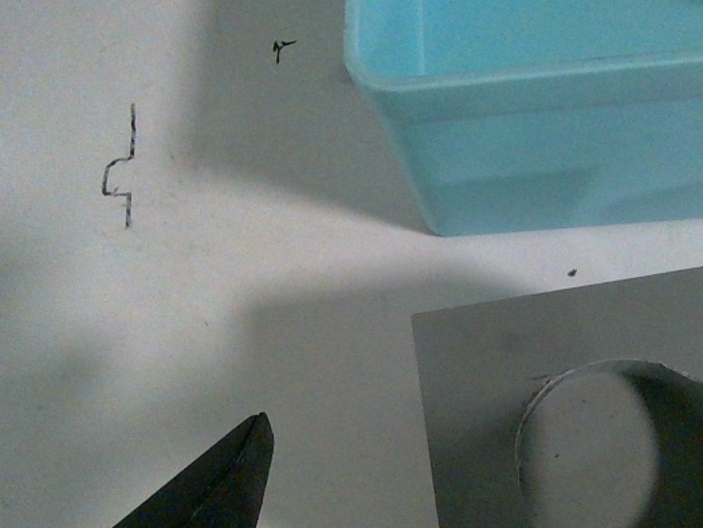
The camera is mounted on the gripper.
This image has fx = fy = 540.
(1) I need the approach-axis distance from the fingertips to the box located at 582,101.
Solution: Roughly 65 mm ahead of the tips.
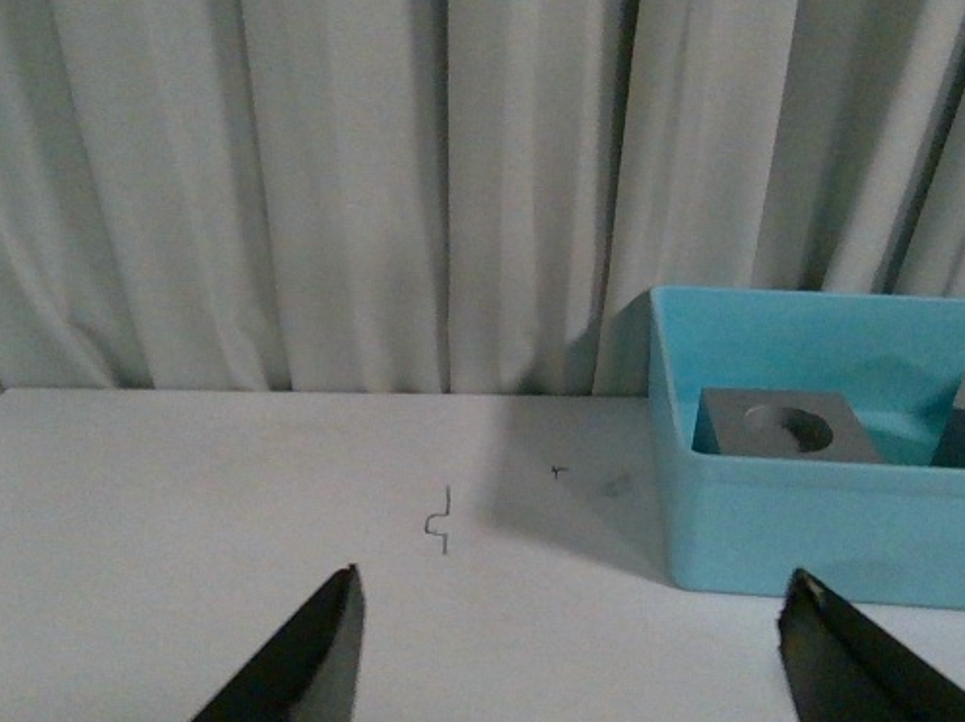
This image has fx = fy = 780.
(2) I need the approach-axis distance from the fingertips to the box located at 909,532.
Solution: Roughly 248 mm ahead of the tips.
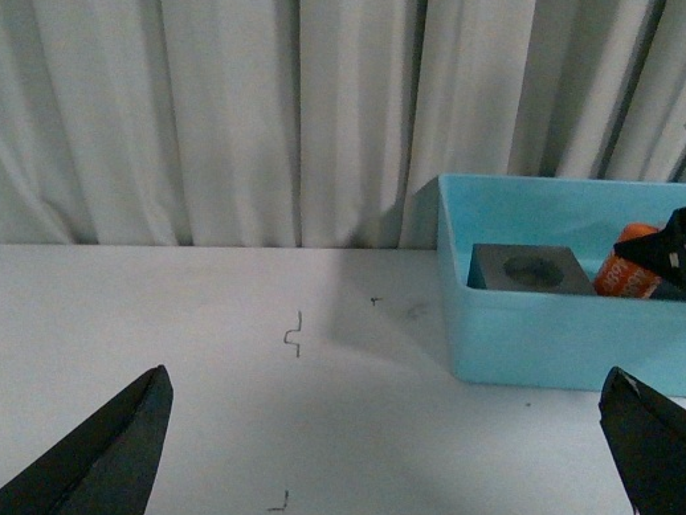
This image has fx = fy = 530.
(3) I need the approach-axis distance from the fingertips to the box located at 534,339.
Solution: Roughly 256 mm ahead of the tips.
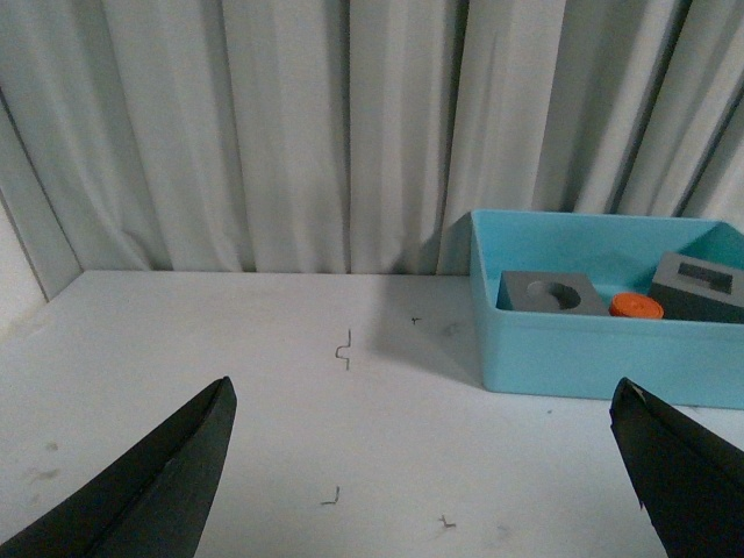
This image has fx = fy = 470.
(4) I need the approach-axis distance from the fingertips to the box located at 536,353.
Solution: Roughly 257 mm ahead of the tips.
